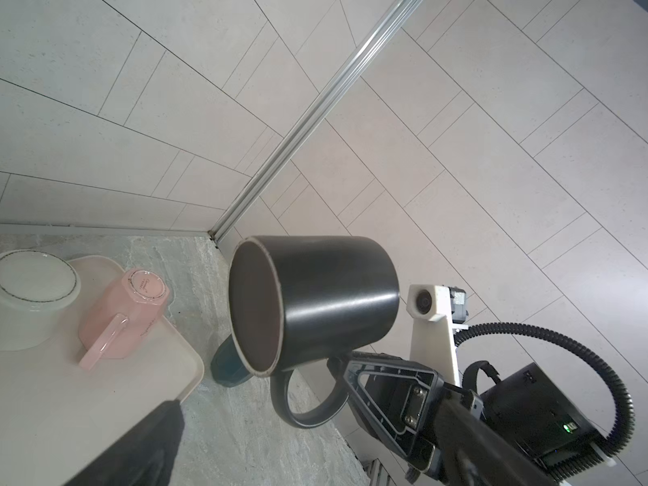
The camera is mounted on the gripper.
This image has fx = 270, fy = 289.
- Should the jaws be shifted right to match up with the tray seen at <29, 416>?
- Nope.
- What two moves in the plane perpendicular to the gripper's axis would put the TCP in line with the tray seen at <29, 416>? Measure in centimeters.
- 30.3 centimeters left, then 18.7 centimeters down.
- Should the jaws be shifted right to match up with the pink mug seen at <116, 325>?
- Nope.
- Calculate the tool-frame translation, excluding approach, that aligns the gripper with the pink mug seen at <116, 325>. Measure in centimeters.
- 24.7 centimeters left, then 14.1 centimeters down.
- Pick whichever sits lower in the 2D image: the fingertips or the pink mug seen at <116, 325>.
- The fingertips.
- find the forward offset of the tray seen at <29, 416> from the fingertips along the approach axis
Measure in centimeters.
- Around 12.4 centimeters.
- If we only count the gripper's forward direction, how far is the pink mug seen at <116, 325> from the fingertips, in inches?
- Around 8.2 inches.
